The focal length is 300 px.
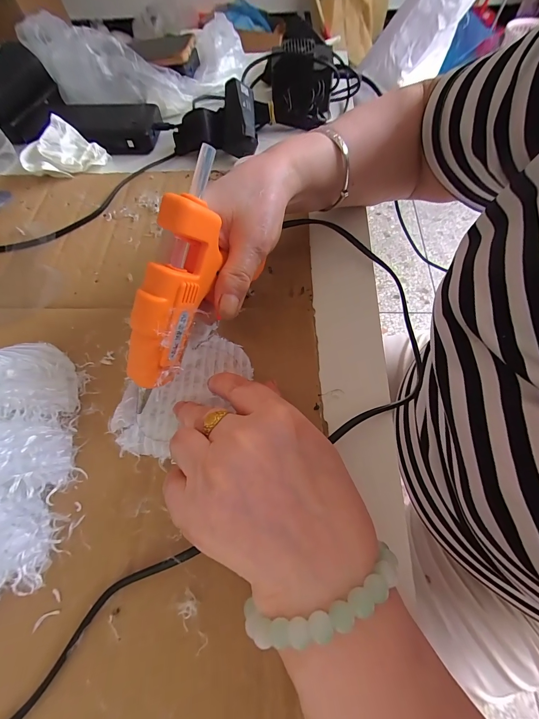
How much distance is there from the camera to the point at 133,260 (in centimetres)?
28.6

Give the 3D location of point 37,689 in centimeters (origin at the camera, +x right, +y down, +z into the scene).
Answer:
(-11.6, 16.6, 15.2)

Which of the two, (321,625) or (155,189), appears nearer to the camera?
(321,625)

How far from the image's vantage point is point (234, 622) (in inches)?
6.45

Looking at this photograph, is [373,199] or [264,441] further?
[373,199]

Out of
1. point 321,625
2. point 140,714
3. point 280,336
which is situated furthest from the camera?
point 280,336

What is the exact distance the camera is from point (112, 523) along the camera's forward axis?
0.186 metres

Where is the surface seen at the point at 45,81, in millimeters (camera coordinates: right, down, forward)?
(-294, -363, 396)

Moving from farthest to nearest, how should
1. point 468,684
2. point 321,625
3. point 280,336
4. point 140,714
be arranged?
point 468,684 > point 280,336 > point 140,714 > point 321,625

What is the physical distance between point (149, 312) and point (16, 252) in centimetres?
23.7

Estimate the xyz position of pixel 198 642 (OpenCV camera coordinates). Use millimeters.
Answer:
(-37, 148, 159)

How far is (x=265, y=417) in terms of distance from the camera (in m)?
0.148

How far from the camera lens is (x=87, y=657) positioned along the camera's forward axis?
157 mm

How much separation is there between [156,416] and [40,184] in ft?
1.077

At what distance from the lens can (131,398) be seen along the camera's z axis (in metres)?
0.212

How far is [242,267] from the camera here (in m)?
0.193

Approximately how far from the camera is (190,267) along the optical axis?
0.590 feet

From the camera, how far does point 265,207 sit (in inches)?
7.69

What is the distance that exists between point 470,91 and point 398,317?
3.308 feet

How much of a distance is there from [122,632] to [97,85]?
1.813ft

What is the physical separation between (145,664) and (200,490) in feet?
0.362

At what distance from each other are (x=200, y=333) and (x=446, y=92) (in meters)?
0.277

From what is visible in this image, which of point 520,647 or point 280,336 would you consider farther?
point 520,647
